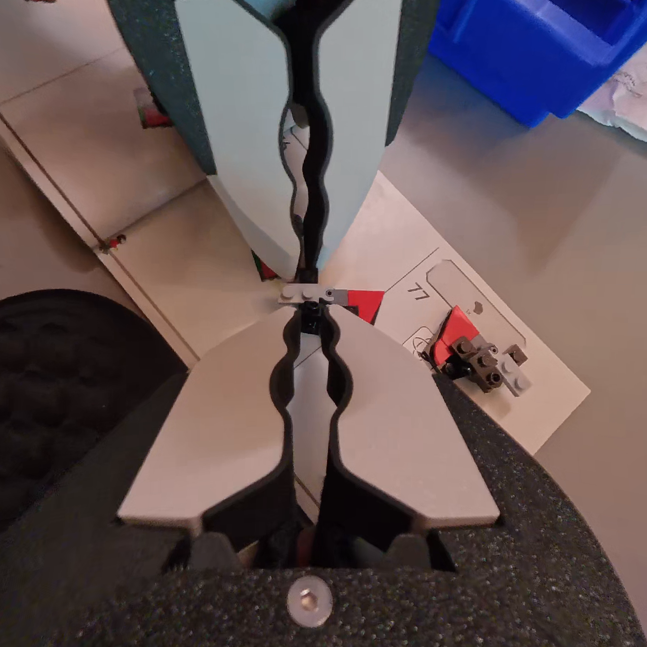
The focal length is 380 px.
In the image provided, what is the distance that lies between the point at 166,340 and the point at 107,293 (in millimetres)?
32

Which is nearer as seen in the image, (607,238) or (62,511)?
(62,511)

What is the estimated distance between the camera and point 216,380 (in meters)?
0.09

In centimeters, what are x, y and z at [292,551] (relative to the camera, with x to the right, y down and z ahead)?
(-1.1, 7.8, 12.7)

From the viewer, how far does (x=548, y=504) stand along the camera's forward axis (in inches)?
2.55

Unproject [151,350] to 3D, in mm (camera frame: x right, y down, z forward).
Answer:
(-64, 11, 140)

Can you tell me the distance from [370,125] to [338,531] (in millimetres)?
144

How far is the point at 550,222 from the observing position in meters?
0.20

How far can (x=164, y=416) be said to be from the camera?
81 millimetres

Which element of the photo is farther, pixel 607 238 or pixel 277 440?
pixel 607 238

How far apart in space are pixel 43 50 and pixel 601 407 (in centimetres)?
30.2

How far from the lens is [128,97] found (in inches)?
7.05

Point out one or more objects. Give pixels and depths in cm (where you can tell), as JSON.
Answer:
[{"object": "blue parts bin", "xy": [552, 43], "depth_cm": 16.3}, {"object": "open booklet", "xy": [33, 52], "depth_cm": 17.8}, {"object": "assembly", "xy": [330, 297]}]

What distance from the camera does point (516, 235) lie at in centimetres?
19.3

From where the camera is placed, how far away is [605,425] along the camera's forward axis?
0.17 meters

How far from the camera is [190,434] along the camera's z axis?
0.253ft
